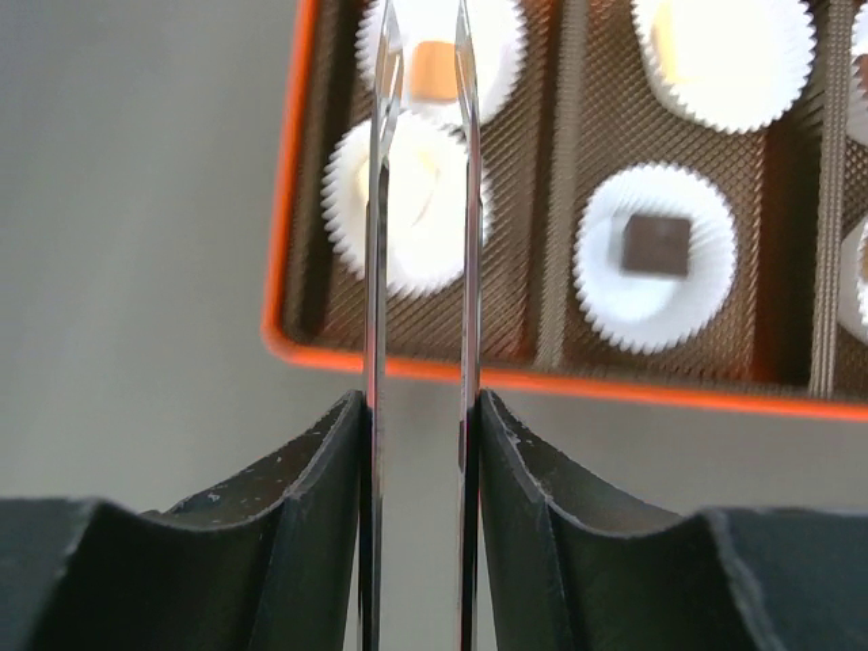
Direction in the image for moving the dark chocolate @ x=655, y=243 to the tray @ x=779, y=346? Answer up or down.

down

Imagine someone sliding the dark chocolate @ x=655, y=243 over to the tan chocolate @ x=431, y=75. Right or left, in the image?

left

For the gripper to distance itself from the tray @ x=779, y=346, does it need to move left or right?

left

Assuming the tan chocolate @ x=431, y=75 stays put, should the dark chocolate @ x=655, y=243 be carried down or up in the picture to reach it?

up

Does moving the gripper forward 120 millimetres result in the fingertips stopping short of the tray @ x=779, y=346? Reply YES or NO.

NO

